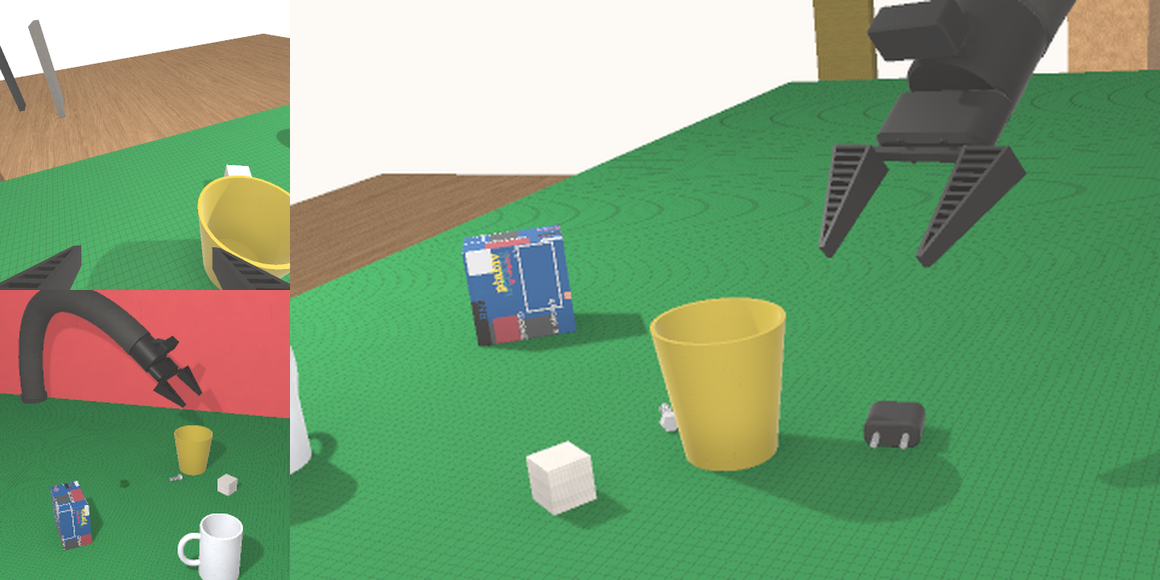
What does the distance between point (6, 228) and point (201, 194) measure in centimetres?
27.3

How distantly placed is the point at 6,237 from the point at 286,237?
0.329 meters

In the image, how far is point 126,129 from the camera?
86.28 inches

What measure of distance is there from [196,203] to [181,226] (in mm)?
45

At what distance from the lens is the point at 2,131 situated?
91.55 inches

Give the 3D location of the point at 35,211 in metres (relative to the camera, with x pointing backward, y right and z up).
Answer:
(-0.310, -0.164, -0.099)

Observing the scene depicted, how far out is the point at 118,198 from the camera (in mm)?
321

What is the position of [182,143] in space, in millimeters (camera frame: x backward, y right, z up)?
(-421, 74, 3)

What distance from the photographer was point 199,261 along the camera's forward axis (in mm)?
242

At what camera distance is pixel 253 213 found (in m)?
0.228

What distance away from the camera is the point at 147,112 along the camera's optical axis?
2.455m

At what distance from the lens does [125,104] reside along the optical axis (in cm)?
266.8

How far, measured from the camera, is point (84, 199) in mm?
323

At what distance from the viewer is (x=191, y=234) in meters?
0.269

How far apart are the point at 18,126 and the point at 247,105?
262.8 cm

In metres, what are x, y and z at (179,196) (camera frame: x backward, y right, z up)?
(-0.316, 0.051, -0.077)
